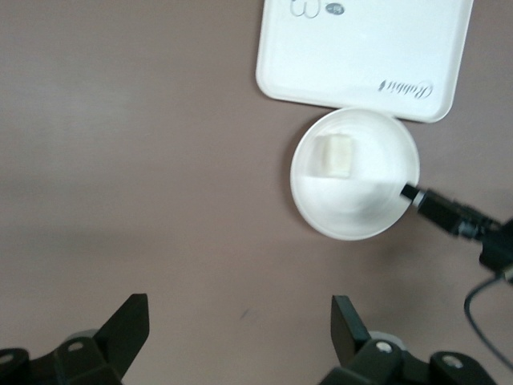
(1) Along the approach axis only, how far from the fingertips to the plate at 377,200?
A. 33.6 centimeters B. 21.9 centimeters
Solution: A.
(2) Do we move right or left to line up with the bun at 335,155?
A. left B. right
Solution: B.
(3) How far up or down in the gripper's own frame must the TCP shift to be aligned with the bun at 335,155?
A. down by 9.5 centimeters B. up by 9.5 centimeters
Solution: B.
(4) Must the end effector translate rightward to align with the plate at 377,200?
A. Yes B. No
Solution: A.
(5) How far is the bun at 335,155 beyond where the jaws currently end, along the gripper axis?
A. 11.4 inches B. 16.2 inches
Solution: A.
